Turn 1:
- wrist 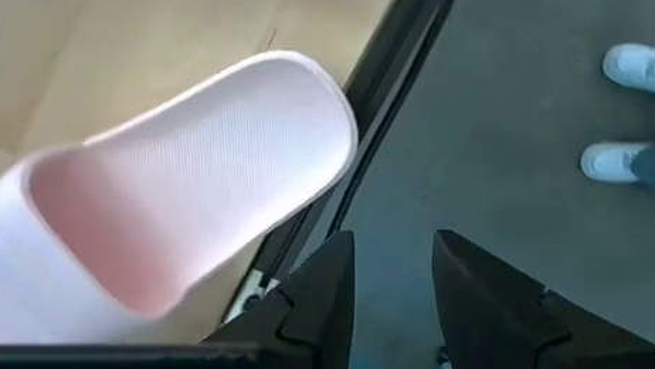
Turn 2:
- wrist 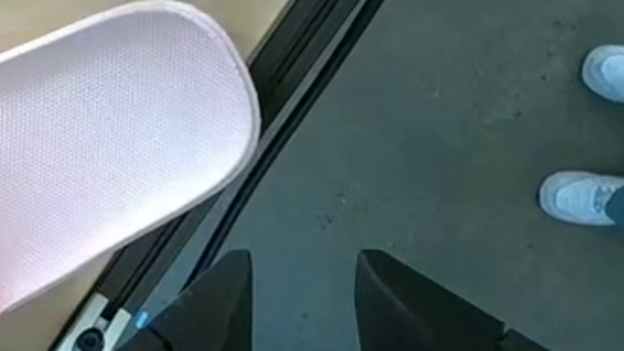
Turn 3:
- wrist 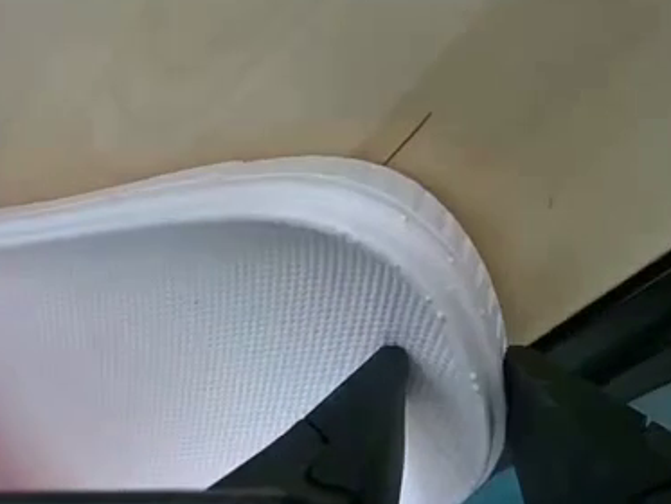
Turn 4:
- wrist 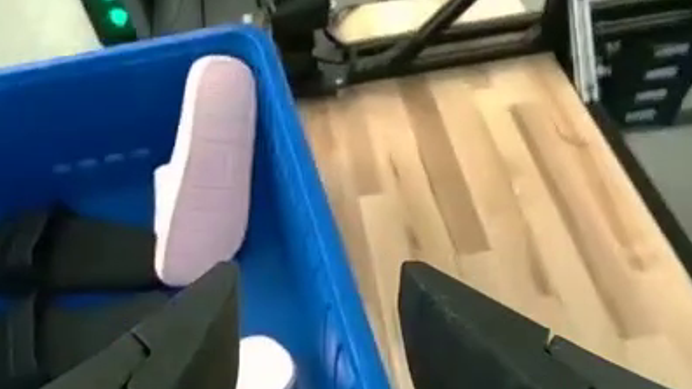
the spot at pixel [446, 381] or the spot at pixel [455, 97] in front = spot at pixel [446, 381]
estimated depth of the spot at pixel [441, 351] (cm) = 8.9
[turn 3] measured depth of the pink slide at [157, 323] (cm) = 13.1
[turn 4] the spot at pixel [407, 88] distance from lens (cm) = 84.8
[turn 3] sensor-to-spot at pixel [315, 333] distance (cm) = 11.6
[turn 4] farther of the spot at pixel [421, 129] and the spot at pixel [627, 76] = spot at pixel [627, 76]
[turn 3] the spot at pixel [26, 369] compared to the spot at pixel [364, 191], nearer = spot at pixel [364, 191]
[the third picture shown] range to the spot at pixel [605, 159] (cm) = 10.0
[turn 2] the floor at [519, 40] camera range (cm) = 113.2
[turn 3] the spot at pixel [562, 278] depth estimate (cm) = 11.4
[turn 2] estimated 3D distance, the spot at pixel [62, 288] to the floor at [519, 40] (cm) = 104.5
